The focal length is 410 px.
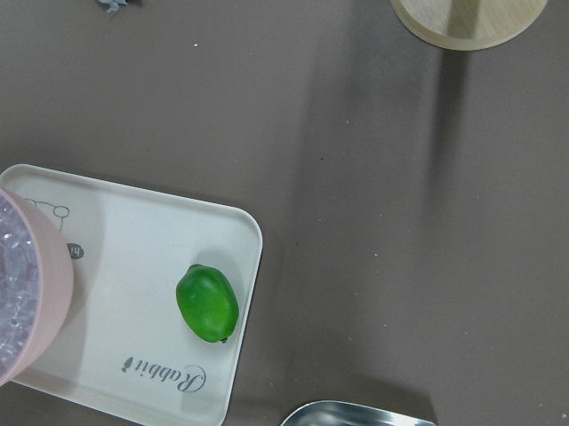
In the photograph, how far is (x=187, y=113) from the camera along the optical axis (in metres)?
0.429

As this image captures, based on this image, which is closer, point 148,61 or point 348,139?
point 348,139

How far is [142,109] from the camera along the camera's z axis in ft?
1.436

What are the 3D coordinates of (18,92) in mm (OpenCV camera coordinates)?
(-304, -136, 466)

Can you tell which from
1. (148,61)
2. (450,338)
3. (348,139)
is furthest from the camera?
(148,61)

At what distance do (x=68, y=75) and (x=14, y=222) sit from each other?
0.610ft

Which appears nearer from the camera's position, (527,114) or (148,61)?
(527,114)

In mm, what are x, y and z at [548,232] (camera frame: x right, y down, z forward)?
(230, 19, 359)

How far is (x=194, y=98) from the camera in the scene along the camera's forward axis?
429 mm

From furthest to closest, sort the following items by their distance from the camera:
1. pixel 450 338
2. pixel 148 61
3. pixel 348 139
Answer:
pixel 148 61 → pixel 348 139 → pixel 450 338

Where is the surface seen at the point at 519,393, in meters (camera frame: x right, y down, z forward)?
(0.200, 0.156, 0.349)

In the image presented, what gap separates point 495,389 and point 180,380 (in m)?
0.286

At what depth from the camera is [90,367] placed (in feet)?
1.365

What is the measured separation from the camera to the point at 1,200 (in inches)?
14.41

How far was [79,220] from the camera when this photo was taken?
43.5cm

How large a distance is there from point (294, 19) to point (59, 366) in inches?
17.00

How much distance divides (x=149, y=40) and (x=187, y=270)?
0.252 meters

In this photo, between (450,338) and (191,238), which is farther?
(191,238)

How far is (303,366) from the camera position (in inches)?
15.04

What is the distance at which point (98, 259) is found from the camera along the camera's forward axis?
427mm

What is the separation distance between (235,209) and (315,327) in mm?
136

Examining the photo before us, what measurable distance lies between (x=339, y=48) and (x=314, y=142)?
98 millimetres

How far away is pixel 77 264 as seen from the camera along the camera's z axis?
0.431m
